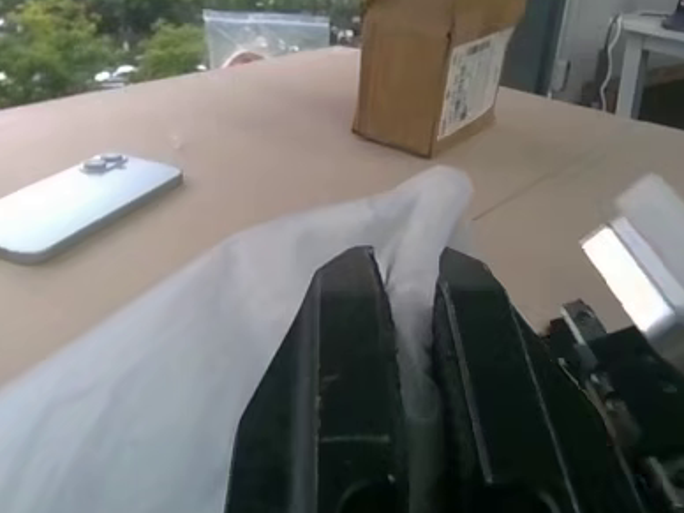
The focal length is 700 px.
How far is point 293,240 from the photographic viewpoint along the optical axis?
0.126 meters

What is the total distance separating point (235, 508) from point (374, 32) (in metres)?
0.505

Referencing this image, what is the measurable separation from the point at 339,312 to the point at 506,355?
0.018m

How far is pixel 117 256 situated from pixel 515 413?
34.0 cm

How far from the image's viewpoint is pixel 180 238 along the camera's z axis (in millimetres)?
394

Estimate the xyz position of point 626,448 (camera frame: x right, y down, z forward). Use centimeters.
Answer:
(7.7, 5.2, 19.3)

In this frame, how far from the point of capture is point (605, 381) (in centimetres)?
20.3

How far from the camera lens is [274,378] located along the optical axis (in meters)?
0.072

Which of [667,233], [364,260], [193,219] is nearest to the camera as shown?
[364,260]

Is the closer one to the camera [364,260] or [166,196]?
[364,260]

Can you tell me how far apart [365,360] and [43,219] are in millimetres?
374

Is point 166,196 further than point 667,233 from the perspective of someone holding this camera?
Yes

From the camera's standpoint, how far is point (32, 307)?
32.6 cm

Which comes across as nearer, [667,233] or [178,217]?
[667,233]

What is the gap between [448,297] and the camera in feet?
0.257

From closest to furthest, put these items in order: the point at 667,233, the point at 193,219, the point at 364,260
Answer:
the point at 364,260 < the point at 667,233 < the point at 193,219

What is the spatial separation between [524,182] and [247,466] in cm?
46.6

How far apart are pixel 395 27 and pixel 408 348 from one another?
47.5 centimetres

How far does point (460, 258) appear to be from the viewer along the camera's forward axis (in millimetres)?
87

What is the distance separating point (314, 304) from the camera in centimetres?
7.7

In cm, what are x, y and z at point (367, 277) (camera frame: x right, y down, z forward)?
(0.3, 0.2, 8.2)

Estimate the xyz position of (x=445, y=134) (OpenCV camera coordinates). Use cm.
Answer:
(8.1, -9.5, 54.8)

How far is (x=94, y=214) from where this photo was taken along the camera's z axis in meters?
0.408
